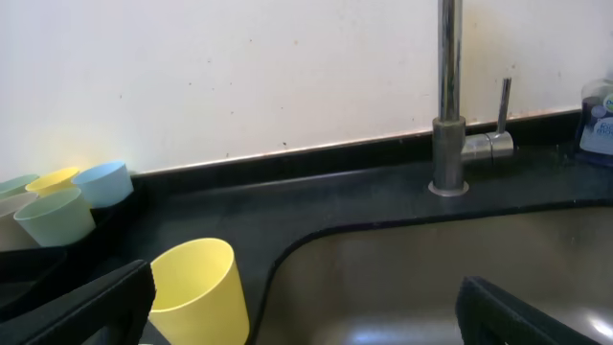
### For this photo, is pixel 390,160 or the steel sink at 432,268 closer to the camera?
steel sink at 432,268

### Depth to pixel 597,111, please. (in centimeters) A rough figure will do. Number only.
40

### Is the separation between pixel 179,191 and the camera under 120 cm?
yes

